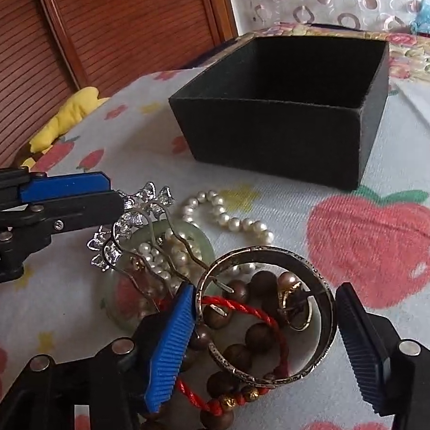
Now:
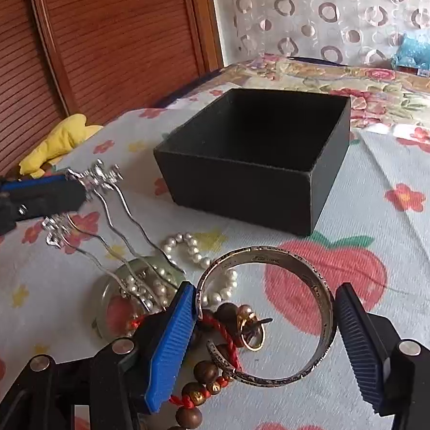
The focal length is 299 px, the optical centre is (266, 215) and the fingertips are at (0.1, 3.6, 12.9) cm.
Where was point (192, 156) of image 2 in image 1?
[215, 99]
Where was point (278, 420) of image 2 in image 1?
[330, 417]
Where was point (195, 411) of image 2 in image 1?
[224, 409]
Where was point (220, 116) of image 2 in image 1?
[243, 65]
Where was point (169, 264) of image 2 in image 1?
[190, 227]
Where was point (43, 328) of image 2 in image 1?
[48, 312]
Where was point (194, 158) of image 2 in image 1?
[218, 101]
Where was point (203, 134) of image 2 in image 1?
[225, 82]
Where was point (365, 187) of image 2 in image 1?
[410, 138]
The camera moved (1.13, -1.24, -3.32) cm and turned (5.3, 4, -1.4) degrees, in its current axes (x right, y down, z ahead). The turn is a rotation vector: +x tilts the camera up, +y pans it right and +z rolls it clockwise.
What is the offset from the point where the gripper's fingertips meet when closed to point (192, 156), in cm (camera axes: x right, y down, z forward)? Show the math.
In image 1: (215, 99)
Lens distortion: too large to triangulate
Depth by eye ≈ 20.3 cm
Right of the camera ≈ -5.2 cm
Down from the camera ≈ -4.1 cm
From the fingertips = (right, down, depth) − fingertips = (-5.2, -4.1, 20.3) − (0.1, 3.6, 12.9) = (-5.3, -7.7, 7.4) cm
Between the fingers? no
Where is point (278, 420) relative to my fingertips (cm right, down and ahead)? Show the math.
In image 1: (330, 417)
Lens distortion: too large to triangulate
Depth by eye ≈ 12.6 cm
Right of the camera ≈ 0.6 cm
Down from the camera ≈ 10.5 cm
From the fingertips = (right, down, depth) − fingertips = (0.6, 10.5, 12.6) − (0.1, 3.6, 12.9) = (0.5, 6.9, -0.3) cm
Between the fingers? no
